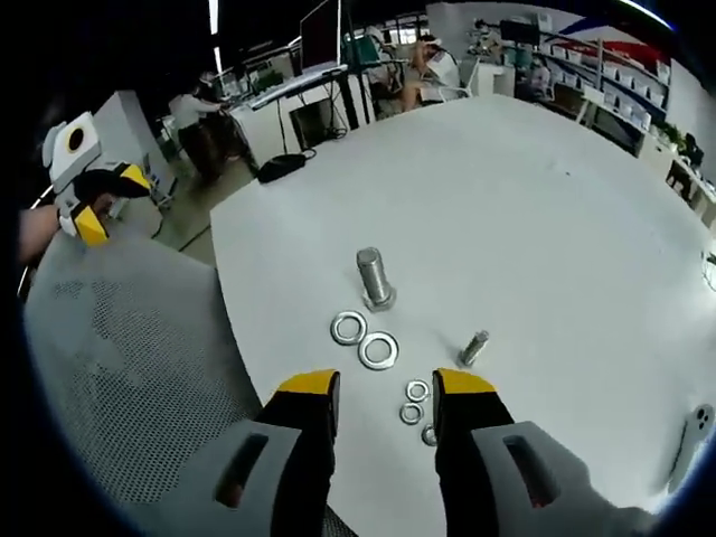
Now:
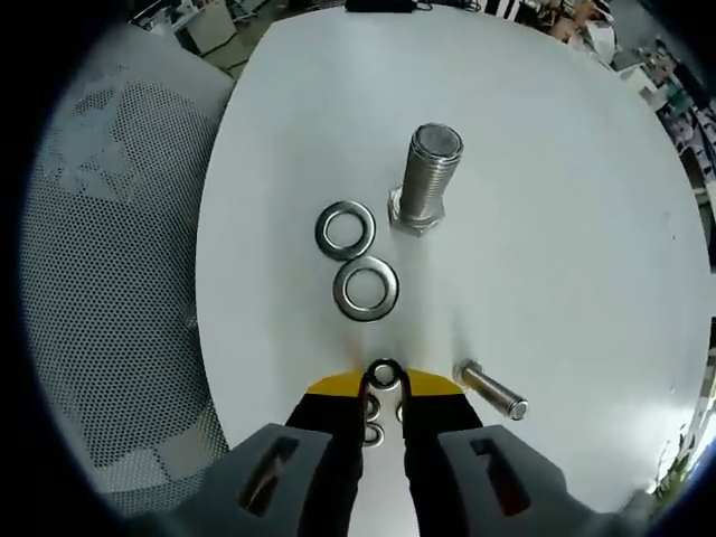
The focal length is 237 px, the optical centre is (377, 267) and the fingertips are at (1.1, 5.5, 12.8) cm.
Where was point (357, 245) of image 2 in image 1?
[359, 332]
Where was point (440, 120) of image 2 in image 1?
[366, 243]
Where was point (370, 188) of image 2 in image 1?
[347, 299]
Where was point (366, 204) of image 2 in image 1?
[351, 309]
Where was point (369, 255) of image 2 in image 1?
[369, 333]
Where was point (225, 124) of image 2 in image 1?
[228, 298]
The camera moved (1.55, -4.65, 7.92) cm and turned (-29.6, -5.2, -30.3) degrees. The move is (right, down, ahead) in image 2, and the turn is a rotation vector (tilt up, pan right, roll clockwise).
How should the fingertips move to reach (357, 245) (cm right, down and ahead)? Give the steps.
Same point in image 1: (359, 332)
Lens distortion: small
Corrected for the turn = (359, 332) rotated by (29.6, 5.2, 30.3) degrees = (382, 200)
Disparity in y = 200 - 245 = -45 px
Pixels from centre = 200 - 267 = -67 px
Depth = (focal length · move down - pixels from centre · move ahead) / disparity = (237 · (-4.65) - (-67) · 7.92) / (-45) = (-1102.05 - (-530.64)) / (-45) = -571.41 / (-45) = 12.7 cm
Right of the camera = (x - centre x) · depth / focal length = (357 - 377) · 12.7 / 237 = -1.1 cm
Down from the camera = (y - centre y) · depth / focal length = (245 - 267) · 12.7 / 237 = -1.2 cm
Offset = (right, down, depth) - fingertips = (-1.1, -1.2, 12.7) - (1.1, 5.5, 12.8) = (-2.2, -6.7, -0.1) cm
If I closed now, would that point be between the fingertips? no
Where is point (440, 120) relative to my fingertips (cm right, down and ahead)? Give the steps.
Same point in image 1: (366, 243)
Lens distortion: too large to triangulate
Depth by eye ≈ 15.0 cm
Right of the camera ≈ 4.8 cm
Down from the camera ≈ -11.2 cm
Offset = (right, down, depth) - fingertips = (4.8, -11.2, 15.0) - (1.1, 5.5, 12.8) = (3.7, -16.7, 2.2) cm
If I closed now, would that point be between the fingertips? no
